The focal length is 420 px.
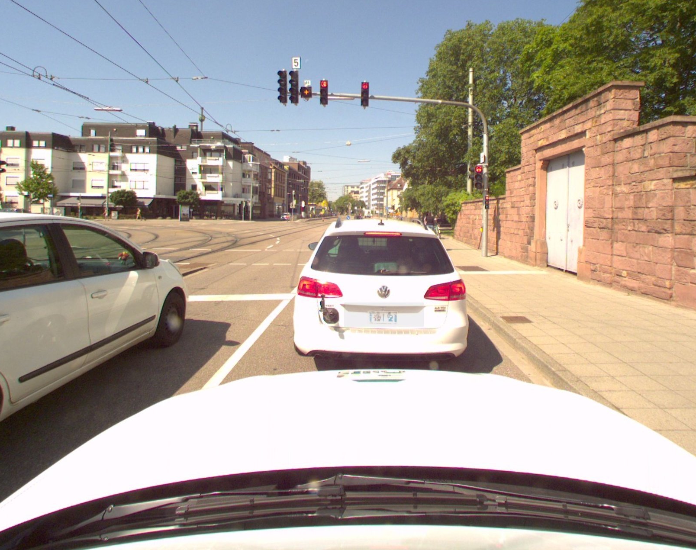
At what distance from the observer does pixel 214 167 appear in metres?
70.2

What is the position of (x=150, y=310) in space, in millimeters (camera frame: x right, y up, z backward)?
(-2000, -330, -4478)

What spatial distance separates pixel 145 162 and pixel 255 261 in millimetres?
61043

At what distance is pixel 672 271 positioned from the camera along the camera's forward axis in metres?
6.25

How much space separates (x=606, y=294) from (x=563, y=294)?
779 mm

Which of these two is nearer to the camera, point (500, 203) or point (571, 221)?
point (571, 221)

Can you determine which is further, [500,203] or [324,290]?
[500,203]

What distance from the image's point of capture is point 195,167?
70.3m

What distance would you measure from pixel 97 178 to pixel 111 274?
238ft

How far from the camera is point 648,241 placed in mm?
6688

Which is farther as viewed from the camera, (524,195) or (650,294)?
(524,195)

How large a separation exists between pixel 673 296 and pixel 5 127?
3442 inches

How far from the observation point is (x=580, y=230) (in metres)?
9.39

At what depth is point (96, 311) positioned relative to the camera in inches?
143

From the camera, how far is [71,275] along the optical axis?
11.2 ft

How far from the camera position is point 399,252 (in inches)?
150

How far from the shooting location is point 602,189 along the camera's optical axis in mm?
7857

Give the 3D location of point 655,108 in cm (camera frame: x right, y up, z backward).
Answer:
(1115, 591, -1402)

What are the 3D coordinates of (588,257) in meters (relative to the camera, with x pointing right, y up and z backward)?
(4.98, 0.37, -8.54)

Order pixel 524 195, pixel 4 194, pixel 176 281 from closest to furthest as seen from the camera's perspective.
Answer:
pixel 176 281 → pixel 524 195 → pixel 4 194

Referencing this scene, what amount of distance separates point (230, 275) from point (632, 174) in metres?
8.58

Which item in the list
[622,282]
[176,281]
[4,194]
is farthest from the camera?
[4,194]

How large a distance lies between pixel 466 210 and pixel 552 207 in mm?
8934
